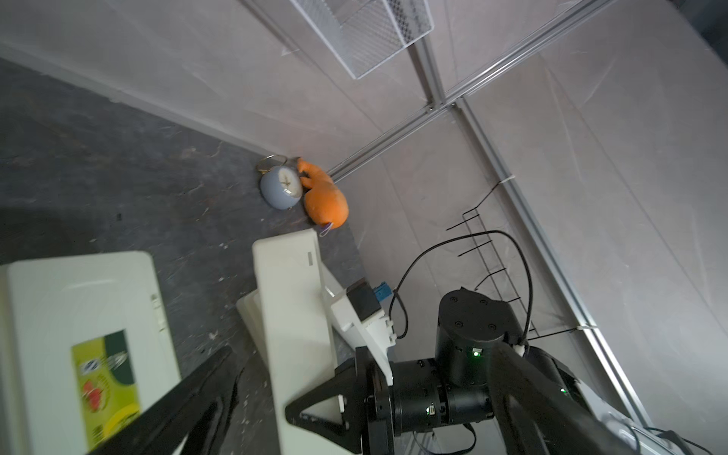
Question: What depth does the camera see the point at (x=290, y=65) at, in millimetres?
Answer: It's 471 millimetres away.

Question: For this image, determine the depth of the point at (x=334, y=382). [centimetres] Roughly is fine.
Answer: The point at (x=334, y=382) sits about 25 centimetres away.

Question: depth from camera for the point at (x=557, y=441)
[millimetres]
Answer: Its depth is about 64 millimetres.

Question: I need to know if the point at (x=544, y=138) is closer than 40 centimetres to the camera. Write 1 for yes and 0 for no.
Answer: 0

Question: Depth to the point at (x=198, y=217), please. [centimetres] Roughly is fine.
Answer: That's 39 centimetres.

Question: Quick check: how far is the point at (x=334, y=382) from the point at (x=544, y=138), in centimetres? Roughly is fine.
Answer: Roughly 74 centimetres.

